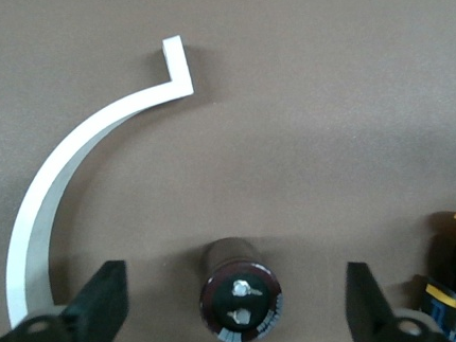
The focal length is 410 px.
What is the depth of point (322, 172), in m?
0.200
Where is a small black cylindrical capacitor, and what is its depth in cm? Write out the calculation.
Location: (241, 298)
Opposite edges: (202, 291), (280, 291)
Apparent size = 280 − 202 = 78 px
True size ≈ 2.8 cm
Distance = focal length × true size ÷ apparent size = 410 × 2.8 ÷ 78 = 14.7 cm
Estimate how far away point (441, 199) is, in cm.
20.8
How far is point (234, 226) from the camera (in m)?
0.192
